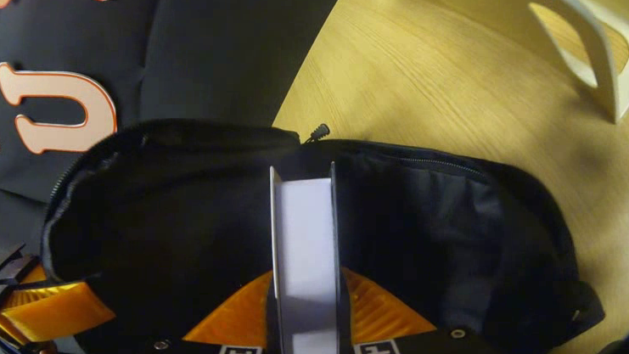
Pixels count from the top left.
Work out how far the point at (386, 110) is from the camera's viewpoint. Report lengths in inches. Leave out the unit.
12.2
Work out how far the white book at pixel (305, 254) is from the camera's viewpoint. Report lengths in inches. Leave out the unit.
5.2
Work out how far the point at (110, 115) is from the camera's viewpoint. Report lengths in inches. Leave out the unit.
17.4
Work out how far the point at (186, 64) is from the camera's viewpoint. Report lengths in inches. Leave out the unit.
16.8
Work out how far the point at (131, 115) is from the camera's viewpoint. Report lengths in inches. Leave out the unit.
18.5
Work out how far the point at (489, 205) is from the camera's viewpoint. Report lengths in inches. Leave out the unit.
6.5
